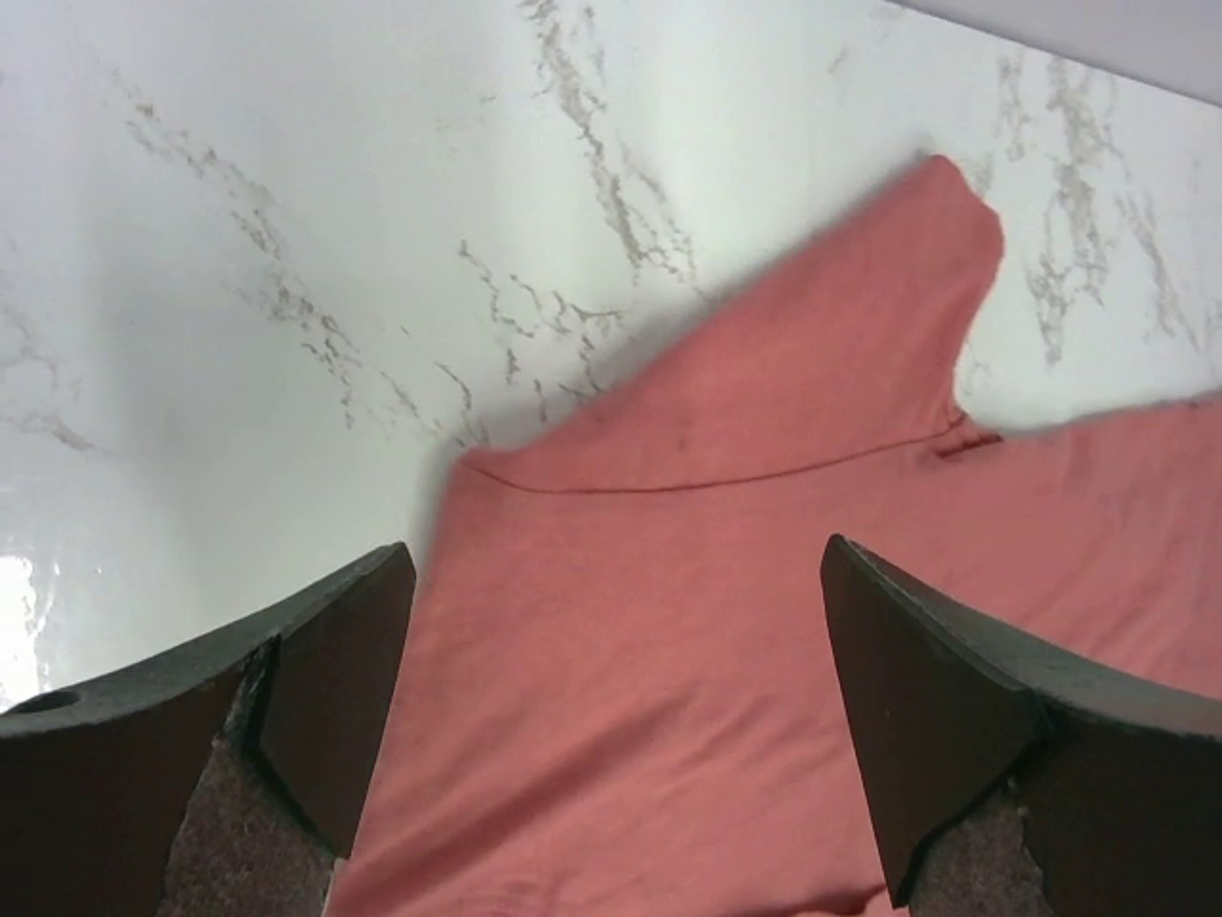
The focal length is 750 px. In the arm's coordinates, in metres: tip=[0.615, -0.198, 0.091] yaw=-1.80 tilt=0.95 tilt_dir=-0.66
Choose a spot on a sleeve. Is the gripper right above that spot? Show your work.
Sleeve: at (825, 363)
Spot straight below the gripper: (489, 519)
Gap right in the image: about 0.122 m
Gap up in the image: about 0.048 m
Image right, in the arm's axes = (cos(yaw), sin(yaw)) = (cos(-1.80), sin(-1.80)) = (-0.227, -0.974)
Image up, in the arm's axes = (-sin(yaw), cos(yaw)) = (0.974, -0.227)
Move = gap right * image right + gap up * image up = 0.122 * (-0.227, -0.974) + 0.048 * (0.974, -0.227) = (0.019, -0.130) m
Target = tip + move = (0.615, -0.198) + (0.019, -0.130) = (0.634, -0.328) m
Length of the move = sqrt(0.019^2 + (-0.130)^2) = 0.131 m
Lined up (within 0.02 m)? 0.131 >= 0.02, so no
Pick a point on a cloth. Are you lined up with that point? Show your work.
Cloth: at (617, 730)
Spot straight below the gripper: (489, 519)
Gap right in the image: about 0.044 m
Gap up in the image: about -0.072 m
Image right, in the arm's axes = (cos(yaw), sin(yaw)) = (cos(-1.80), sin(-1.80)) = (-0.227, -0.974)
Image up, in the arm's axes = (-sin(yaw), cos(yaw)) = (0.974, -0.227)
Move = gap right * image right + gap up * image up = 0.044 * (-0.227, -0.974) + (-0.072) * (0.974, -0.227) = (-0.080, -0.027) m
Target = tip + move = (0.615, -0.198) + (-0.080, -0.027) = (0.535, -0.225) m
Length of the move = sqrt((-0.080)^2 + (-0.027)^2) = 0.084 m
Lined up (within 0.02 m)? 0.084 >= 0.02, so no
